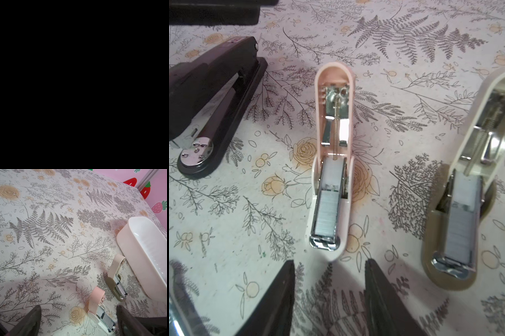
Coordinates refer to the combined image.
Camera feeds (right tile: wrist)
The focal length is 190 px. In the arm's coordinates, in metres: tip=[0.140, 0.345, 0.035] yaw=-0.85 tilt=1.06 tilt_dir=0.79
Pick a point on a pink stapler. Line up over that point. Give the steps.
Pink stapler: pixel (330, 180)
Going straight down, the gripper lands at: (332, 275)
Error right in the picture ≈ 0.002 m
Error up in the picture ≈ 0.050 m
Picture right, in the arm's axes = (cos(yaw), sin(yaw)) = (cos(-0.85), sin(-0.85)) = (0.660, -0.751)
Picture up, in the arm's axes = (-sin(yaw), cos(yaw)) = (0.751, 0.660)
Move = error right · picture right + error up · picture up = 0.002 · (0.660, -0.751) + 0.050 · (0.751, 0.660) = (0.039, 0.031) m
Goal = tip + move = (0.140, 0.345) + (0.039, 0.031) = (0.179, 0.376) m
Length of the move = √(0.039² + 0.031²) = 0.050 m
Lined up before moving (within 0.02 m)? 0.050 ≥ 0.02, so no
